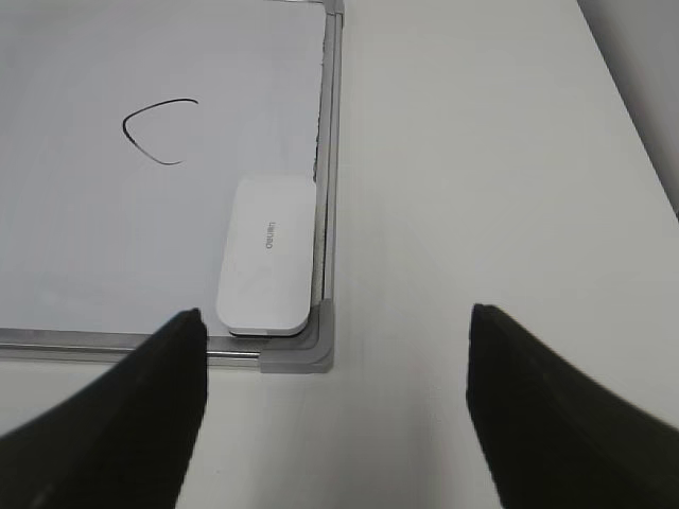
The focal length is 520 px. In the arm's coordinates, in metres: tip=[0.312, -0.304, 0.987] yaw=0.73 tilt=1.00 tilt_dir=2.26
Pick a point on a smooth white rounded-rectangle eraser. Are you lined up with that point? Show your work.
Smooth white rounded-rectangle eraser: at (266, 255)
Going straight down, the gripper lands at: (309, 485)
Gap right in the picture ~ -0.032 m
Gap up in the picture ~ 0.141 m
Picture right, in the arm's axes = (cos(yaw), sin(yaw)) = (cos(0.73), sin(0.73)) = (0.745, 0.667)
Picture up, in the arm's axes = (-sin(yaw), cos(yaw)) = (-0.667, 0.745)
Move = gap right * picture right + gap up * picture up = -0.032 * (0.745, 0.667) + 0.141 * (-0.667, 0.745) = (-0.118, 0.084) m
New position = tip + move = (0.312, -0.304) + (-0.118, 0.084) = (0.194, -0.220) m
Length of the move = sqrt((-0.118)**2 + 0.084**2) = 0.145 m
Lined up (within 0.02 m)? 0.145 >= 0.02, so no
